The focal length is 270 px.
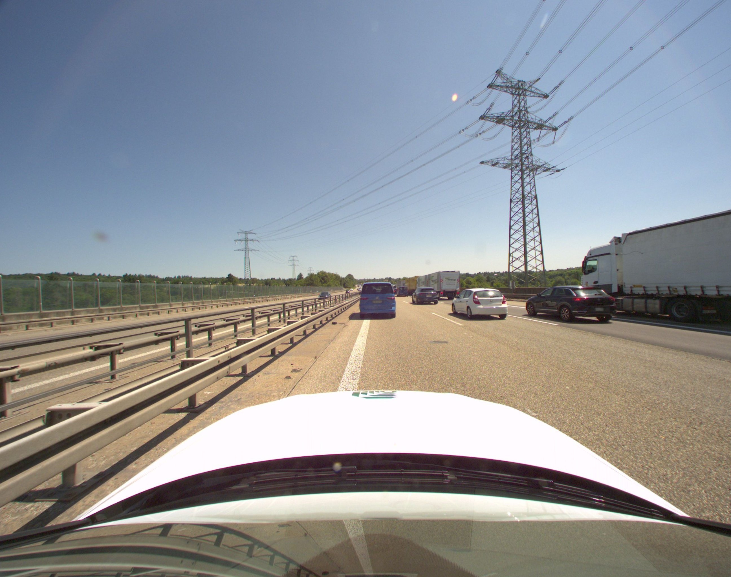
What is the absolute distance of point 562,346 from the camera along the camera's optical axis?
6925mm

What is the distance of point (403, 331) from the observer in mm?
9578

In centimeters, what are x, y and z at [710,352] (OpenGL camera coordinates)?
(747, -143, -600)

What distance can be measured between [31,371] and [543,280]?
84291mm

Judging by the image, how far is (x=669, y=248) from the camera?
11.3 meters

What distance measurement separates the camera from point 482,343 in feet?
24.1

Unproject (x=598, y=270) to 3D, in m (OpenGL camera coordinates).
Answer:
(12.41, 0.86, -14.89)

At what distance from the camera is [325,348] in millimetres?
6862

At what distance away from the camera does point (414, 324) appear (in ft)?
37.7

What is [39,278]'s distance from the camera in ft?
63.6

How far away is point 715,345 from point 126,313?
3527 centimetres

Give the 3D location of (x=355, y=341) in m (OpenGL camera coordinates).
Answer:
(-0.44, -1.58, -7.99)

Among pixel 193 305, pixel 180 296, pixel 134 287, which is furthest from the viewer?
pixel 193 305

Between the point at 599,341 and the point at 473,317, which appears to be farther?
the point at 473,317

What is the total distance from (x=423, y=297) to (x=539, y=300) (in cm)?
1252

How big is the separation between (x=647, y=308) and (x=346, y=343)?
13846mm

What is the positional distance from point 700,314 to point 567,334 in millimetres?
6593

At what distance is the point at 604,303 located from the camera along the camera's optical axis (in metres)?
10.9

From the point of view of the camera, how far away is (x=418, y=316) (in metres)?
14.5

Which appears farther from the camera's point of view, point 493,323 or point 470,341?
point 493,323

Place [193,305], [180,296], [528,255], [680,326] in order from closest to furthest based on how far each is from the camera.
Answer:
[680,326], [180,296], [193,305], [528,255]

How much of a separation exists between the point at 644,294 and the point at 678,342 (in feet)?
27.2

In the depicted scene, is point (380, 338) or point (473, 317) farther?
point (473, 317)
